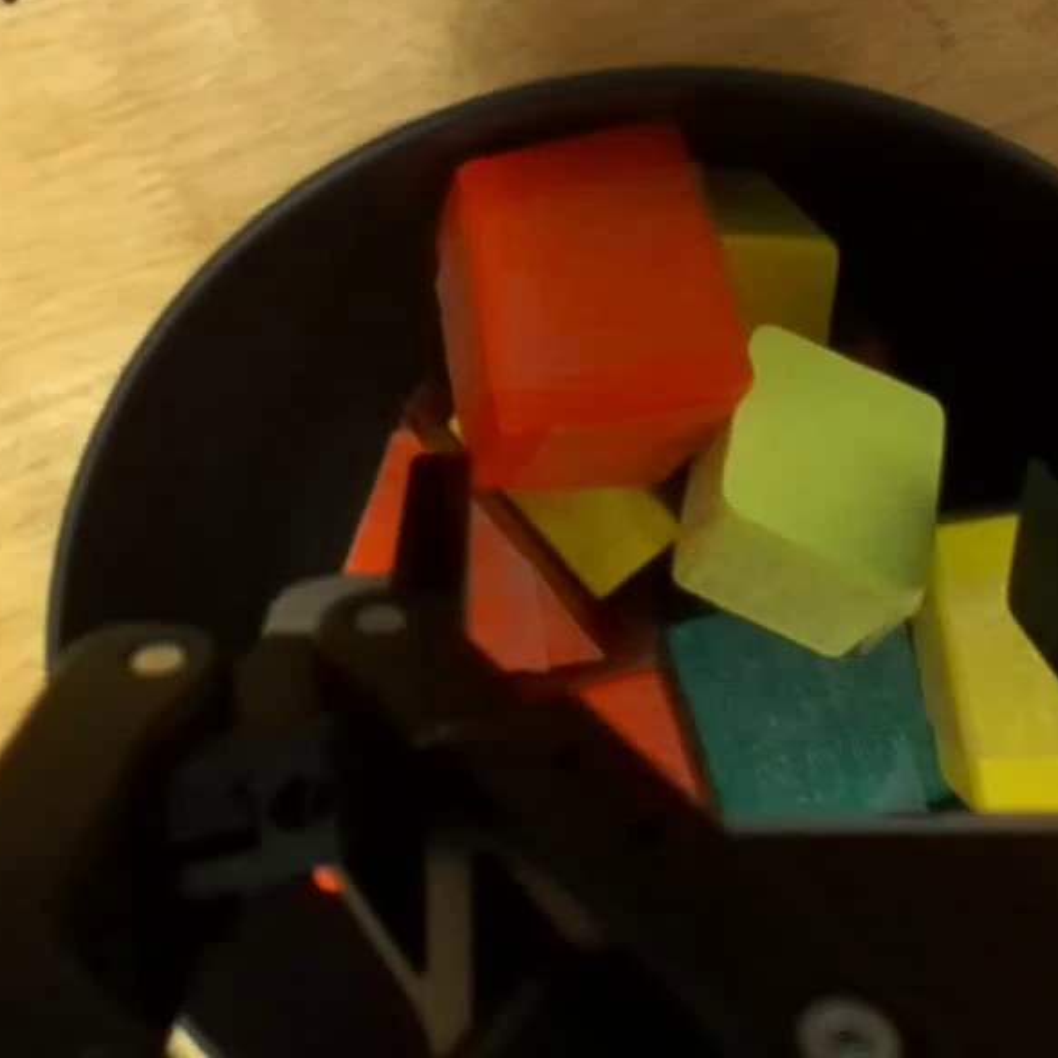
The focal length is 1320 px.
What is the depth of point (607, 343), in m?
0.17
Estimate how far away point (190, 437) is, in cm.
19.2
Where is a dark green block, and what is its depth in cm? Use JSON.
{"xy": [811, 717], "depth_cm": 20.8}
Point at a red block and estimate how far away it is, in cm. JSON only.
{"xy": [600, 302], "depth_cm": 16.9}
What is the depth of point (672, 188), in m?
0.17
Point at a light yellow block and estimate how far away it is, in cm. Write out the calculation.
Location: (829, 481)
Opposite edges: (766, 628), (879, 372)
Span in the image = sqrt((879 - 766)**2 + (628 - 372)**2) = 280 px
Physical span ~ 4.0 cm
Distance from the camera = focal length * physical span / span in the image = 1320 * 4.0 / 280 = 18.9 cm
